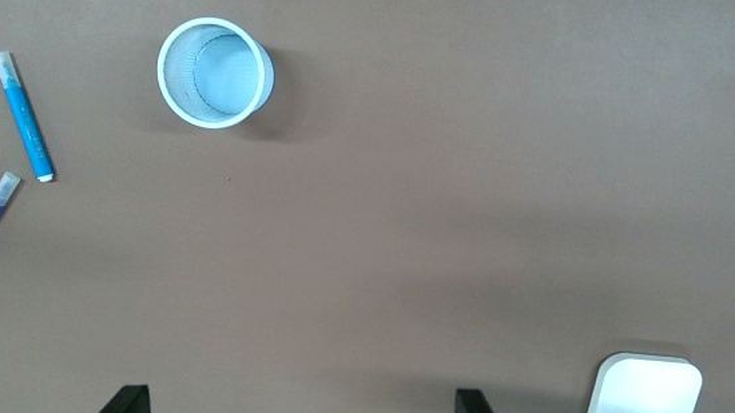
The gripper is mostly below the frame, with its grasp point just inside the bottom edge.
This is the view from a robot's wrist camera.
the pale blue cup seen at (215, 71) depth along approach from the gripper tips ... 0.38 metres
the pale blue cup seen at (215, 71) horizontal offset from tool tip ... left by 0.11 metres
